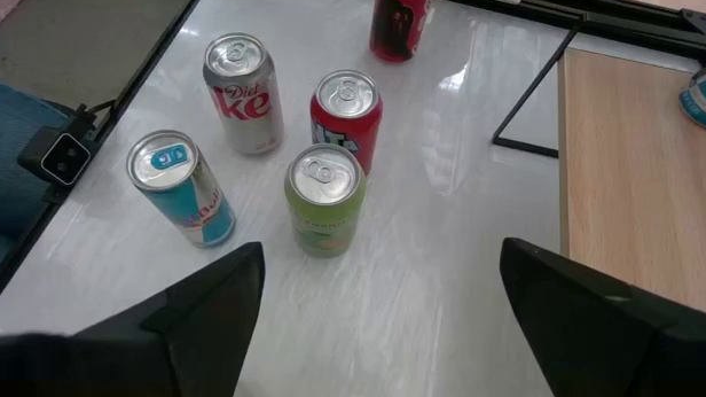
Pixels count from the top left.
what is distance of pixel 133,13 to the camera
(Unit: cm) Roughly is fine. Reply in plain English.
Estimated at 165 centimetres.
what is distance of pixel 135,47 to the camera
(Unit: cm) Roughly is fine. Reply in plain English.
Estimated at 156 centimetres.
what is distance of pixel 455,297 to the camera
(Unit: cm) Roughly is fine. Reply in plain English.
Estimated at 38 centimetres.
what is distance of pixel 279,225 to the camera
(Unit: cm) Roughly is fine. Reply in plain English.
Estimated at 40 centimetres.
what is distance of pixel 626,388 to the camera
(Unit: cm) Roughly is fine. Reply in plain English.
Estimated at 6 centimetres.
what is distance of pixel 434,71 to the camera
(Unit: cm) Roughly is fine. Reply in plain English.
Estimated at 51 centimetres.
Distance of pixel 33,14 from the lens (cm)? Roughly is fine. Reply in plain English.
Pixel 33,14 sits about 162 centimetres away.
